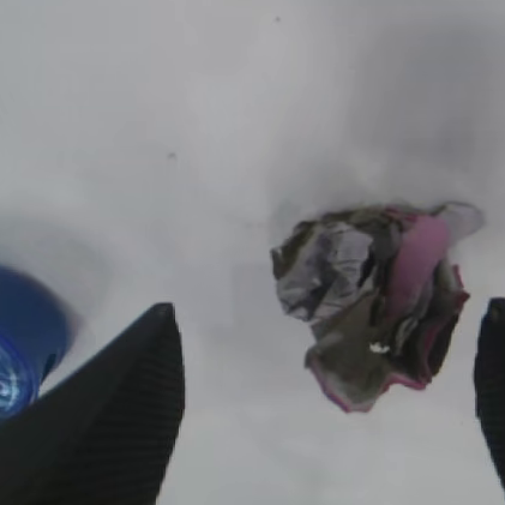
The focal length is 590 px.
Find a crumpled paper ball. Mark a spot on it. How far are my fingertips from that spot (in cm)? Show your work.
Where the fingertips would meet: pixel (326, 318), depth ≈ 12.1 cm
Crumpled paper ball: pixel (377, 296), depth ≈ 11.7 cm
Ahead = object depth - fingertip depth = 11.7 - 12.1 = -0.4 cm
Right of the fingertips ≈ 1.0 cm
Down from the fingertips ≈ -0.5 cm
Straight-line distance = √(ahead² + right² + down²) = √((-0.4)² + 1.0² + (-0.5)²) = 1.2 cm
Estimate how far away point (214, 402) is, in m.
0.162
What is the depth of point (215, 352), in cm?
15.5
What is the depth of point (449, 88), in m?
0.124
